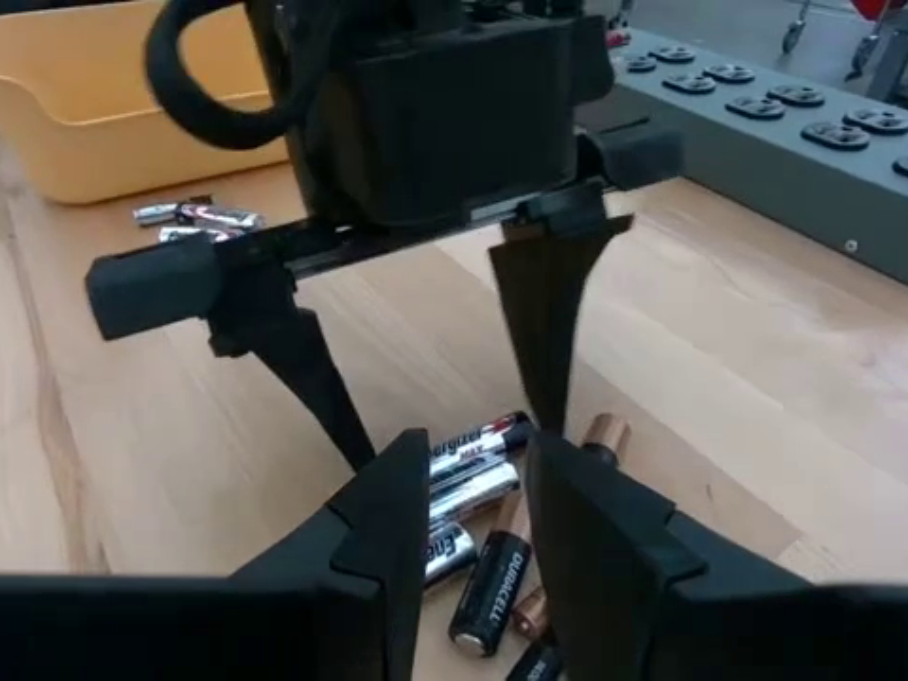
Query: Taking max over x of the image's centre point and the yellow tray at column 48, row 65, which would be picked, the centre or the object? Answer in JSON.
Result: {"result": "the centre"}
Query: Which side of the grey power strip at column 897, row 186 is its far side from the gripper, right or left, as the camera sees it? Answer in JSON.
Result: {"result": "right"}
